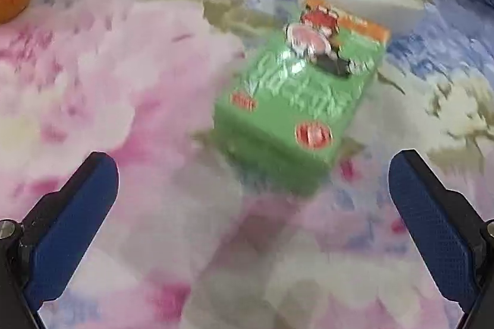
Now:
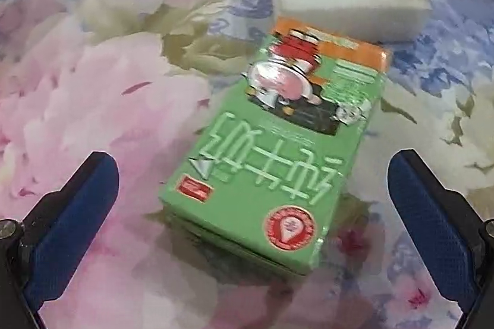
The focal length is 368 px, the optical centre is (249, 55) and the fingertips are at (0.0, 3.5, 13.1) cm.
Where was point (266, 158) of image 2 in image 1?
[297, 89]
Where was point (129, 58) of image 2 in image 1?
[175, 15]
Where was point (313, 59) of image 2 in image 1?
[333, 28]
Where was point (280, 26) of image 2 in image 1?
[310, 1]
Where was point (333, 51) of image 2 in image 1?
[349, 24]
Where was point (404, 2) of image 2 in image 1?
[405, 2]
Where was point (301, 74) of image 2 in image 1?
[324, 37]
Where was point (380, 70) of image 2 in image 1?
[382, 44]
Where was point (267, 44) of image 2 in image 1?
[296, 15]
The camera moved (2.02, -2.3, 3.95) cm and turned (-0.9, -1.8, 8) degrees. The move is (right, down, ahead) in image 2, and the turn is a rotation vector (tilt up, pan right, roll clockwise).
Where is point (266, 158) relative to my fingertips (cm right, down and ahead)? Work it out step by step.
In image 1: (297, 89)
Lens distortion: small
Without the rotation = (297, 89) rotated by (0.9, 1.8, -8) degrees = (313, 76)
Shift in y = 76 − 158 = -82 px
Pixels from centre = 76 − 55 = 21 px
Depth = (focal length × move down − pixels from centre × move ahead) ÷ shift = (368 × (-2.3) − 21 × 3.95) ÷ (-82) = (-846.4 − 82.95) ÷ (-82) = -929.35 ÷ (-82) = 11.3 cm
Right of the camera ≈ 0.6 cm
Down from the camera ≈ 3.3 cm
From the fingertips = (right, down, depth) − fingertips = (0.6, 3.3, 11.3) − (0.0, 3.5, 13.1) = (0.6, -0.2, -1.8) cm
Between the fingers? yes
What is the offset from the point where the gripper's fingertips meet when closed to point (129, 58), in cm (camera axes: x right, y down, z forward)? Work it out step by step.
In image 1: (175, 15)
Lens distortion: small
Without the rotation = (175, 15) rotated by (0.9, 1.8, -8) degrees = (182, 19)
Shift in x = 182 − 129 = 53 px
Pixels from centre = 182 − 249 = -67 px
Depth = (focal length × move right − pixels from centre × move ahead) ÷ shift = (368 × 2.02 − (-67) × 3.95) ÷ 53 = (743.36 − (-264.65)) ÷ 53 = 1008.01 ÷ 53 = 19.0 cm
Right of the camera ≈ -6.5 cm
Down from the camera ≈ 0.2 cm
From the fingertips = (right, down, depth) − fingertips = (-6.5, 0.2, 19.0) − (0.0, 3.5, 13.1) = (-6.5, -3.3, 5.9) cm
Between the fingers? no
